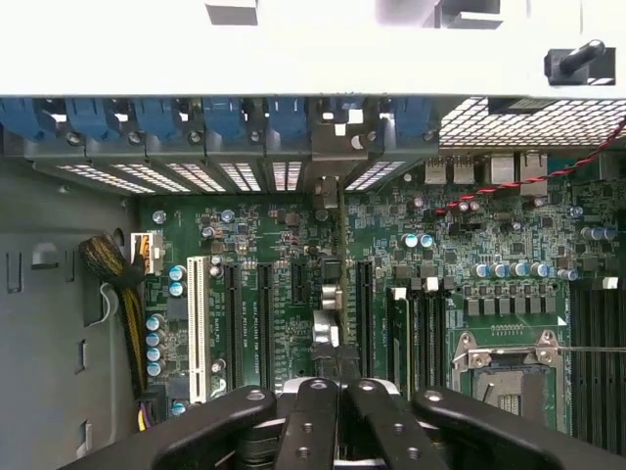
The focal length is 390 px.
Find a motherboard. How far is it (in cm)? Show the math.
Position in the image: (453, 298)
Opposite edges: (145, 285), (571, 304)
Span in pixels = sqrt((571 - 145)^2 + (304 - 285)^2) = 426 px
True span ≈ 27.6 cm
Distance from the camera = focal length * true span / span in pixels = 390 * 27.6 / 426 = 25.3 cm
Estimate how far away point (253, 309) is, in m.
0.24
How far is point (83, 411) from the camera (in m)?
0.18
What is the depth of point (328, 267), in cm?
21.7
